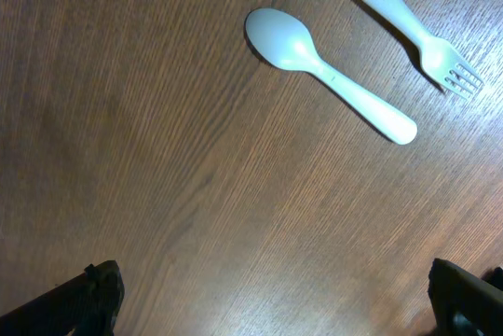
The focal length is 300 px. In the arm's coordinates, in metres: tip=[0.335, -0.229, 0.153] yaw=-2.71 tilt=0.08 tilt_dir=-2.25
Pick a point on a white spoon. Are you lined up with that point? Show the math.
White spoon: at (280, 37)
Going straight down, the gripper lands at: (254, 133)
Gap right in the image ≈ 0.019 m
Gap up in the image ≈ 0.072 m
Image right, in the arm's axes = (cos(yaw), sin(yaw)) = (cos(-2.71), sin(-2.71)) = (-0.908, -0.418)
Image up, in the arm's axes = (-sin(yaw), cos(yaw)) = (0.418, -0.908)
Move = gap right × image right + gap up × image up = 0.019 × (-0.908, -0.418) + 0.072 × (0.418, -0.908) = (0.013, -0.073) m
Goal = tip + move = (0.335, -0.229) + (0.013, -0.073) = (0.348, -0.302) m
Length of the move = √(0.013² + (-0.073)²) = 0.074 m
Lined up (within 0.02 m)? 0.074 ≥ 0.02, so no
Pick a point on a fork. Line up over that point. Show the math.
Fork: at (450, 70)
Going straight down, the gripper lands at: (254, 133)
Gap right in the image ≈ 0.150 m
Gap up in the image ≈ 0.050 m
Image right, in the arm's axes = (cos(yaw), sin(yaw)) = (cos(-2.71), sin(-2.71)) = (-0.908, -0.418)
Image up, in the arm's axes = (-sin(yaw), cos(yaw)) = (0.418, -0.908)
Move = gap right × image right + gap up × image up = 0.150 × (-0.908, -0.418) + 0.050 × (0.418, -0.908) = (-0.115, -0.108) m
Goal = tip + move = (0.335, -0.229) + (-0.115, -0.108) = (0.220, -0.337) m
Length of the move = √((-0.115)² + (-0.108)²) = 0.158 m
Already lined up (within 0.02 m)? 0.158 ≥ 0.02, so no
